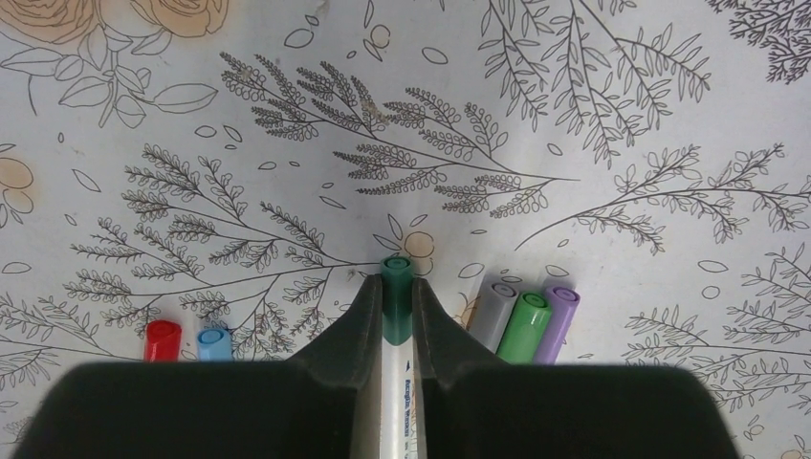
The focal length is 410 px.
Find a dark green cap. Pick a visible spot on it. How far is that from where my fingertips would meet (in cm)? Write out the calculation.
Where the fingertips would meet: at (401, 286), depth ~ 14.9 cm
Dark green cap: at (397, 287), depth ~ 14.3 cm
Ahead = object depth - fingertip depth = 14.3 - 14.9 = -0.6 cm
Right of the fingertips ~ -0.1 cm
Down from the fingertips ~ 0.0 cm
Total distance = sqrt(ahead**2 + right**2 + down**2) = sqrt((-0.6)**2 + (-0.1)**2 + 0.0**2) = 0.6 cm
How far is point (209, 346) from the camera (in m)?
0.154
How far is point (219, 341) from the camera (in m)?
0.156
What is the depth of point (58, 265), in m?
0.151
